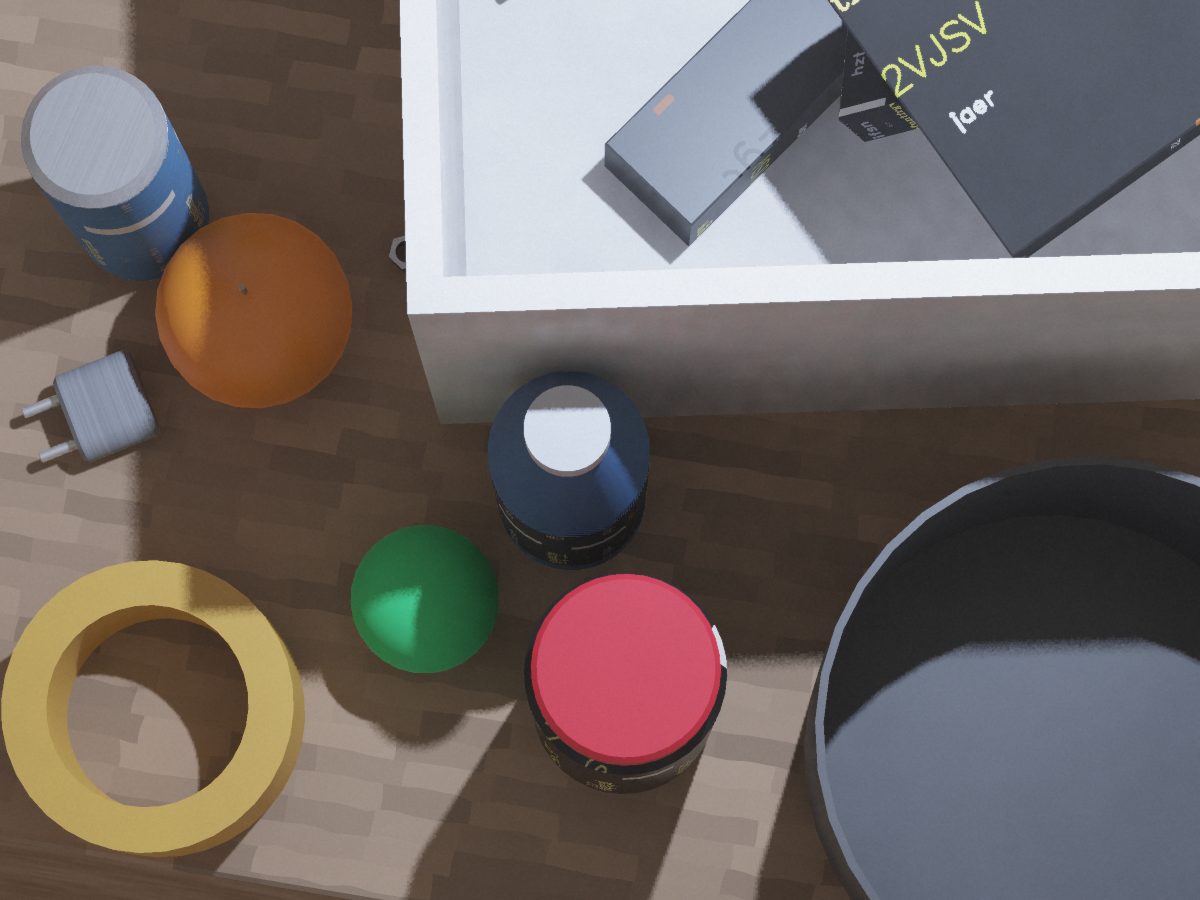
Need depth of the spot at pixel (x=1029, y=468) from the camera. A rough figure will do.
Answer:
1.2 metres
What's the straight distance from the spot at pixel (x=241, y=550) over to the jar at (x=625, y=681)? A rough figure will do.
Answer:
0.2 metres
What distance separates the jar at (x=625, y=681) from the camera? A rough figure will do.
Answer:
1.1 metres
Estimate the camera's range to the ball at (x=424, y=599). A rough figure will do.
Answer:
1.2 metres
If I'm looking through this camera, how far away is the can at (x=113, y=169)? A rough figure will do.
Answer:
1.2 metres
